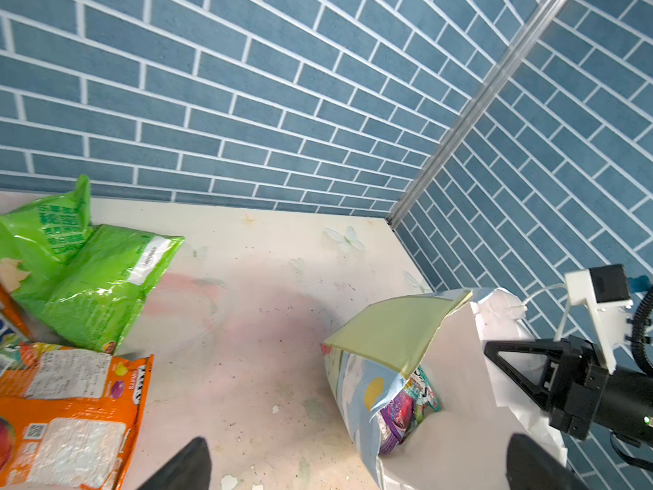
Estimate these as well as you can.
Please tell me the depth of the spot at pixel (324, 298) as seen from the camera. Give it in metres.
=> About 0.618 m
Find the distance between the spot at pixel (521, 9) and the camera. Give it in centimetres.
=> About 63.7 cm
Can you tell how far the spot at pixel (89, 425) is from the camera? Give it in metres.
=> About 0.315 m
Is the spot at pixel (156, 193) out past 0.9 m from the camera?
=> No
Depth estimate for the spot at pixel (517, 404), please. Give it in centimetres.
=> About 29.3 cm
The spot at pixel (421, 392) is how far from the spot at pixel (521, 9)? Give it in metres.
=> About 0.757 m
